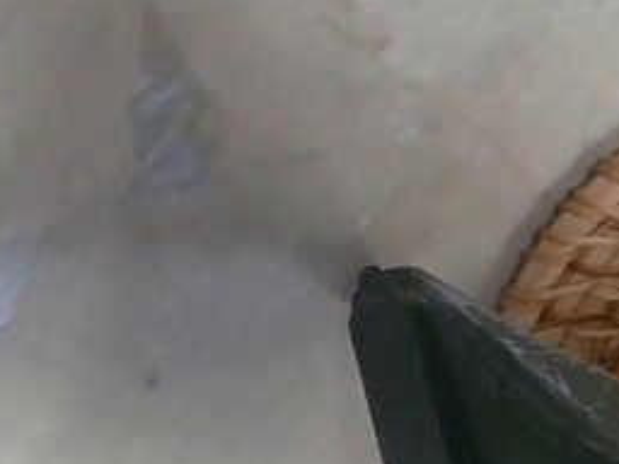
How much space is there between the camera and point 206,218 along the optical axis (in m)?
0.149

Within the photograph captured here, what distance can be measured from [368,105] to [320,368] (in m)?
0.045

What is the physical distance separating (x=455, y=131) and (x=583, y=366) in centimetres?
4.8

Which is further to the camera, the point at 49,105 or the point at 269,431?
the point at 269,431

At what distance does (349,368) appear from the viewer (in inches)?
6.63

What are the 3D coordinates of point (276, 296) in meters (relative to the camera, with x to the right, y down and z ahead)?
(-0.005, 0.009, 0.159)

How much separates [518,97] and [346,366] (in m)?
0.049

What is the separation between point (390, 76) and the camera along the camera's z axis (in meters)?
0.144

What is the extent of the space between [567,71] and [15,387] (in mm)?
93

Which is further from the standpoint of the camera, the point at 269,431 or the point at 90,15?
the point at 269,431

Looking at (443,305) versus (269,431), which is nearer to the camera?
(443,305)

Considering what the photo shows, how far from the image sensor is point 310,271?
158 millimetres

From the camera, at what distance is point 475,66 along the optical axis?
5.75 inches

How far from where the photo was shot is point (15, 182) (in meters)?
0.140

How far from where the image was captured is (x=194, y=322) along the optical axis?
0.519 feet

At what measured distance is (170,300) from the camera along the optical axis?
155 mm

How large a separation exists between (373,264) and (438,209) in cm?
1.3

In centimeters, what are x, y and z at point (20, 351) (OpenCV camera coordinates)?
(-4.4, 1.8, 15.4)

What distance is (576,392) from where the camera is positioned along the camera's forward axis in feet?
0.339

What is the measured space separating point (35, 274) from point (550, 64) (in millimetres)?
78

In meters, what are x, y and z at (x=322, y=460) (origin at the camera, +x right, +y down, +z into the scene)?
(0.001, 0.037, 0.177)
